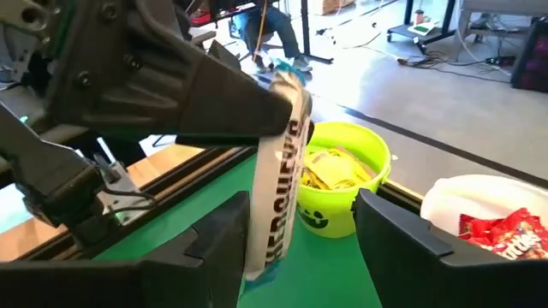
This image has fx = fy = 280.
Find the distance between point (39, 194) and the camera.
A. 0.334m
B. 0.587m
A
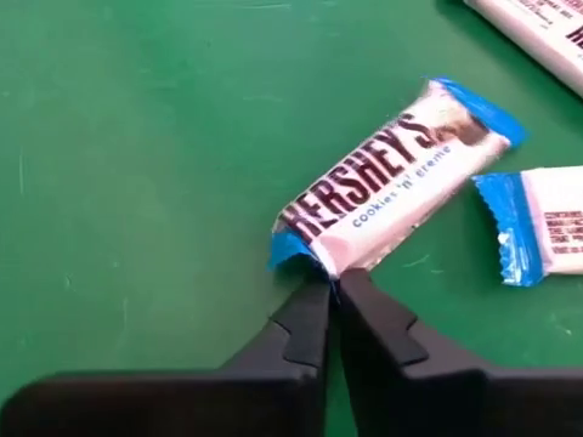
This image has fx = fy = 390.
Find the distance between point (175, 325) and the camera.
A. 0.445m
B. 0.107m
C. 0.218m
B
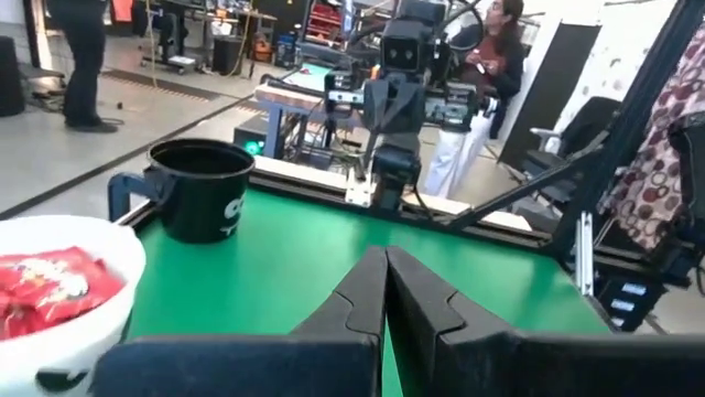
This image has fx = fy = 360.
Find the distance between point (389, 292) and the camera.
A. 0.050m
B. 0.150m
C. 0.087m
C
